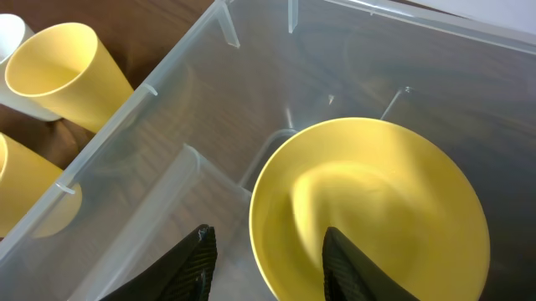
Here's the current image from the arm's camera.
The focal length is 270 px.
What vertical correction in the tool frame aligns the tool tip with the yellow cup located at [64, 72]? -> up 3.4 centimeters
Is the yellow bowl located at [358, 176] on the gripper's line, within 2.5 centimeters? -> no
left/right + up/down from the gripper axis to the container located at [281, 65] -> right 0.9 centimeters, up 4.9 centimeters
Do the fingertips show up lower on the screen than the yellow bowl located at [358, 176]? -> yes
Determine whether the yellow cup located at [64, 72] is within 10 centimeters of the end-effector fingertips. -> no
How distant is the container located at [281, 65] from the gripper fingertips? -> 11.3 centimeters
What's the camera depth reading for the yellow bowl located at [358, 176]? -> 15.9 centimeters
